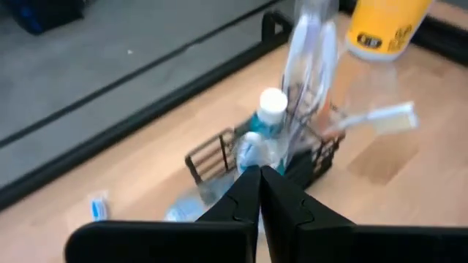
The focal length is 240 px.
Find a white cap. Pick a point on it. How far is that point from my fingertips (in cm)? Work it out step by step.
Where the fingertips would meet: pixel (258, 175), depth ≈ 11.0 cm
White cap: pixel (273, 98), depth ≈ 19.7 cm
Ahead = object depth - fingertip depth = 19.7 - 11.0 = 8.7 cm
Right of the fingertips ≈ 2.1 cm
Down from the fingertips ≈ -4.8 cm
Straight-line distance = √(ahead² + right² + down²) = √(8.7² + 2.1² + (-4.8)²) = 10.2 cm
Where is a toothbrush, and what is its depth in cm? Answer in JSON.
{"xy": [393, 119], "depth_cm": 15.6}
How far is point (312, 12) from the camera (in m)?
0.181
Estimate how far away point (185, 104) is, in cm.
39.1
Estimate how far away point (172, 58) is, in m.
1.782
